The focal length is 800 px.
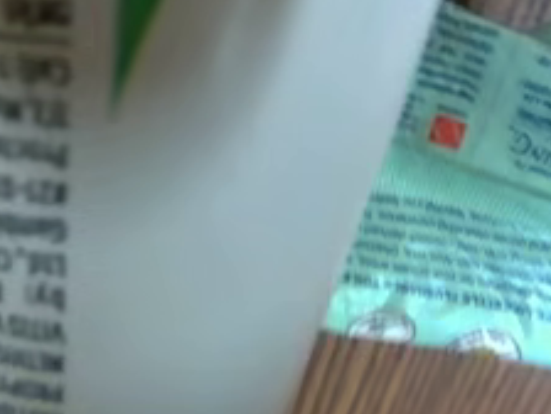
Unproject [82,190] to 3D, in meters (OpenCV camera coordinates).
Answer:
(-0.014, -0.001, 0.056)

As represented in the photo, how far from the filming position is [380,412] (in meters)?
0.211

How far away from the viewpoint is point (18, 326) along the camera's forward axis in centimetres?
5.9

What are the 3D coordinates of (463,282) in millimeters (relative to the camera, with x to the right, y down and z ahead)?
(33, 14, 160)

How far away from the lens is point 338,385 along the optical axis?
0.206 meters

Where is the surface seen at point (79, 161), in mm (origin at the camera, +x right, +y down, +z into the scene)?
(-14, -3, 55)

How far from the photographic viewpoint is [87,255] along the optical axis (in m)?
0.058

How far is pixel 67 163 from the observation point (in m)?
0.055

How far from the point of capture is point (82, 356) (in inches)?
2.39

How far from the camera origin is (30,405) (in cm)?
6.2

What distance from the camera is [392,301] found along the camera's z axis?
160 mm

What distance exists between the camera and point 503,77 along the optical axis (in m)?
0.157
